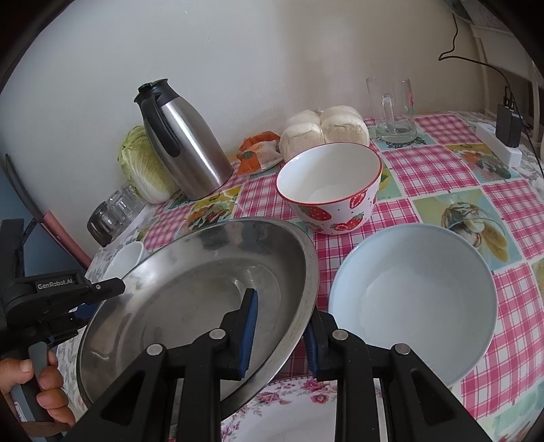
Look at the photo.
range delta pixel <260, 195> minus pixel <349, 171> (m) ... 0.086
range delta pixel <366, 85> minus pixel <405, 198> (m) ... 0.155
range delta pixel <124, 319> minus pixel <264, 374> (m) ... 0.102
pixel <139, 90> distance from lens (m) ... 0.245
pixel <260, 195> / pixel <349, 171> distance (m) ... 0.143
